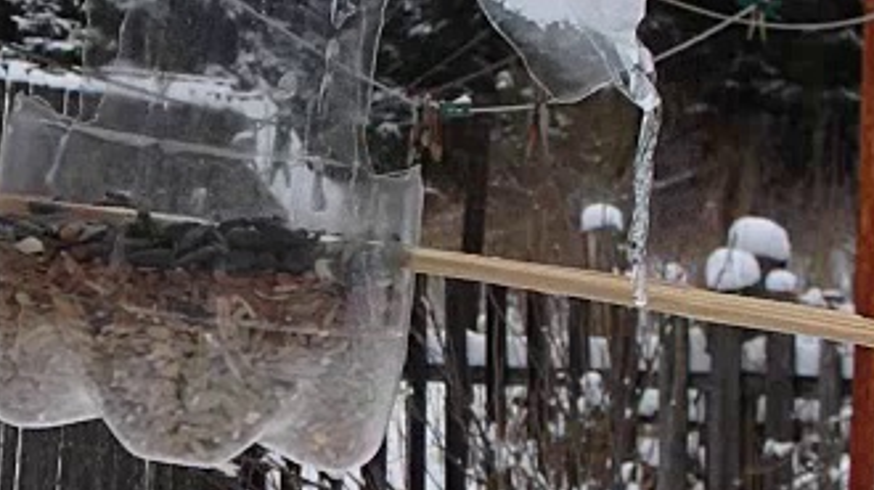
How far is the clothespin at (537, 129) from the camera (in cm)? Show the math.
Edges: (541, 100), (535, 152)
True span ≈ 10.2 cm
Span in pixels = √((541 - 535)² + (152 - 100)²) = 52 px
Focal length ≈ 1720 px
Distance from the camera = focal length · true span / span in pixels = 1720 · 10.2 / 52 = 337.4 cm
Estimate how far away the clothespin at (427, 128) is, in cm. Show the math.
Edges: (425, 95), (430, 161)
True span ≈ 12.7 cm
Span in pixels = √((430 - 425)² + (161 - 95)²) = 66 px
Distance from the camera = focal length · true span / span in pixels = 1720 · 12.7 / 66 = 331.0 cm
